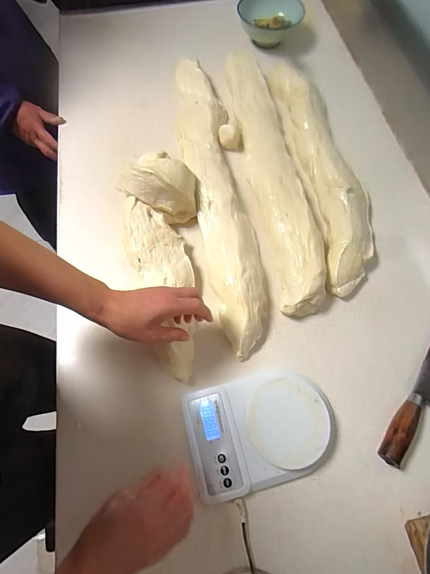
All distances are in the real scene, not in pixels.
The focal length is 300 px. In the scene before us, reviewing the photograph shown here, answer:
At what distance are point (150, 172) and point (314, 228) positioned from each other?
29.3cm

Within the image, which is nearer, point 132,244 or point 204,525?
point 204,525

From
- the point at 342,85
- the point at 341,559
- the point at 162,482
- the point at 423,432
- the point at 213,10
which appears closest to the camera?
the point at 162,482

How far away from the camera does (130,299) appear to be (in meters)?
0.372

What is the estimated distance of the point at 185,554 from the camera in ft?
1.302

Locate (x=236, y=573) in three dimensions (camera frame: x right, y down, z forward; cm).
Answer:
(2.7, 36.4, 38.8)

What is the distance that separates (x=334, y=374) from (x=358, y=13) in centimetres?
92.7

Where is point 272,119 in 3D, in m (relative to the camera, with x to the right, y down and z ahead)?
(0.122, -0.355, 0.647)

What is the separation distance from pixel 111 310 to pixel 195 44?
1003 millimetres

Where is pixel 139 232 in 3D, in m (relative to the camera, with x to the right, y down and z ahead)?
(-0.129, -0.093, 0.517)

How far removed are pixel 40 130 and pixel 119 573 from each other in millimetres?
799

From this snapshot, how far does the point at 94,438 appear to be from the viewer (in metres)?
0.442

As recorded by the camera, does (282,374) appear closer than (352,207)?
Yes

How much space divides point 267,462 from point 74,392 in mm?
312

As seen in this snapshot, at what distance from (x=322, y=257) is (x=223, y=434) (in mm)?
316

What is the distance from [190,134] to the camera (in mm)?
631

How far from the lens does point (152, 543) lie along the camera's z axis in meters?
0.308

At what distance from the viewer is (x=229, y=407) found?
44.5cm

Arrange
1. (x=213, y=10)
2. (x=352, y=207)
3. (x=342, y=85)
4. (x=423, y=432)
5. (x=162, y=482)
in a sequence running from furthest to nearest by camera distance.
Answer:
(x=213, y=10)
(x=342, y=85)
(x=352, y=207)
(x=423, y=432)
(x=162, y=482)

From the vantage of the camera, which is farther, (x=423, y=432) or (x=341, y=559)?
(x=423, y=432)

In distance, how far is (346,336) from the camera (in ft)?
1.660

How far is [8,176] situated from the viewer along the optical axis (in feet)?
2.838

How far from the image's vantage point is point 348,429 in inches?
17.83
